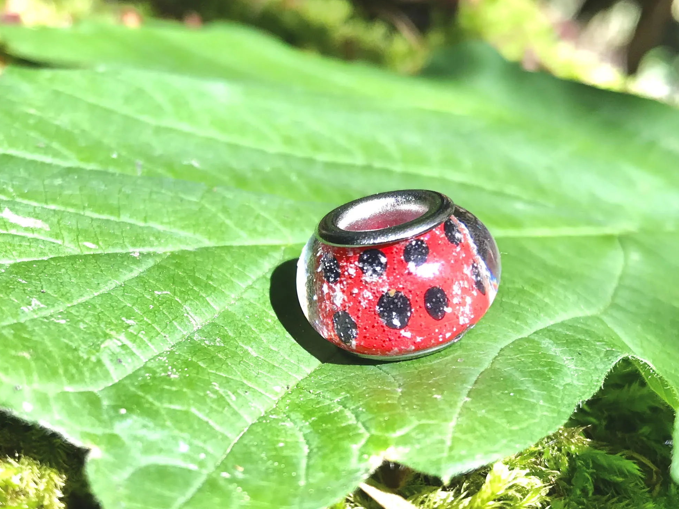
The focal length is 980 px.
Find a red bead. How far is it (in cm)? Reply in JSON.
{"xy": [400, 288], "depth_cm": 6.4}
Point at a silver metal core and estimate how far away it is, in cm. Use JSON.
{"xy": [384, 218], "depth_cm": 7.1}
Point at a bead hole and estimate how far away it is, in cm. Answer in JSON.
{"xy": [380, 215], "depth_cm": 7.1}
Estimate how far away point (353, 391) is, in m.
0.06
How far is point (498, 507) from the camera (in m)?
0.06
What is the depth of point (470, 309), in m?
0.07
